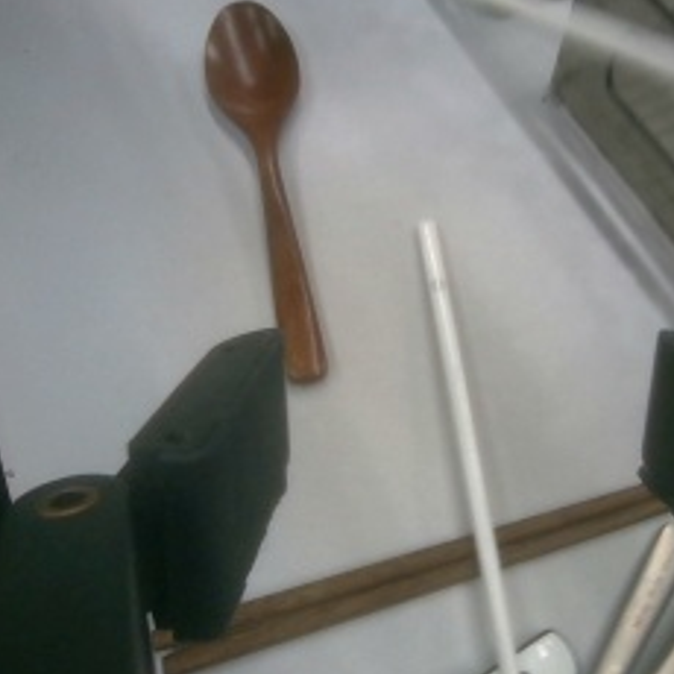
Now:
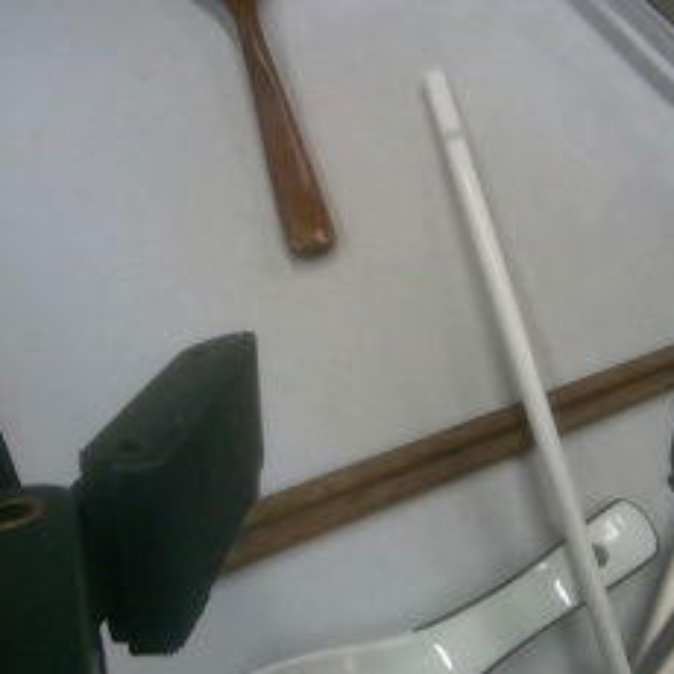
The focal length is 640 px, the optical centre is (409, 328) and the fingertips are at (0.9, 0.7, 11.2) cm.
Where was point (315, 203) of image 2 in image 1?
[313, 337]
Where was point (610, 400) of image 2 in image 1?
[551, 539]
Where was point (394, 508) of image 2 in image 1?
[356, 621]
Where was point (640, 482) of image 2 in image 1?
[568, 613]
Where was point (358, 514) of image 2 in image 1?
[325, 624]
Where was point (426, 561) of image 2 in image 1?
[380, 671]
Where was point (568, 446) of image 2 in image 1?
[510, 576]
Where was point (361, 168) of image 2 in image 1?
[356, 305]
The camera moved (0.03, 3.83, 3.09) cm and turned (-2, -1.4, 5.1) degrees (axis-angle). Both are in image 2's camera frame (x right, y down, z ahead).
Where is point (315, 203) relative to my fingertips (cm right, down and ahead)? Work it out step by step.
Same point in image 1: (313, 337)
Lens distortion: small
With the camera's turn undone = (313, 337) rotated by (2, 1.4, -5.1) degrees = (329, 322)
Disparity in y = 322 - 203 = 119 px
Pixels from centre = 322 - 328 = -6 px
Depth = (focal length * move down - pixels from centre * move ahead) / disparity = (640 * 3.83 - (-6) * 3.09) / 119 = (2451.2 - (-18.54)) / 119 = 2469.74 / 119 = 20.8 cm
Right of the camera = (x - centre x) * depth / focal length = (315 - 409) * 20.8 / 640 = -3.1 cm
Down from the camera = (y - centre y) * depth / focal length = (203 - 328) * 20.8 / 640 = -4.1 cm
From the fingertips = (right, down, depth) - fingertips = (-3.1, -4.1, 20.8) - (0.9, 0.7, 11.2) = (-4.0, -4.8, 9.6) cm
Would the fingertips close on that exact spot? no
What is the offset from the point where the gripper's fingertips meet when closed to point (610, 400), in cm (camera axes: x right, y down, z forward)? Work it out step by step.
Same point in image 1: (551, 539)
Lens distortion: small
With the camera's turn undone = (551, 539) rotated by (2, 1.4, -5.1) degrees = (583, 502)
Disparity in y = 502 - 400 = 102 px
Pixels from centre = 502 - 328 = 174 px
Depth = (focal length * move down - pixels from centre * move ahead) / disparity = (640 * 3.83 - 174 * 3.09) / 102 = (2451.2 - 537.66) / 102 = 1913.54 / 102 = 18.8 cm
Right of the camera = (x - centre x) * depth / focal length = (610 - 409) * 18.8 / 640 = 5.9 cm
Down from the camera = (y - centre y) * depth / focal length = (400 - 328) * 18.8 / 640 = 2.1 cm
From the fingertips = (right, down, depth) - fingertips = (5.9, 2.1, 18.8) - (0.9, 0.7, 11.2) = (5.0, 1.4, 7.6) cm
Would the fingertips close on that exact spot? no
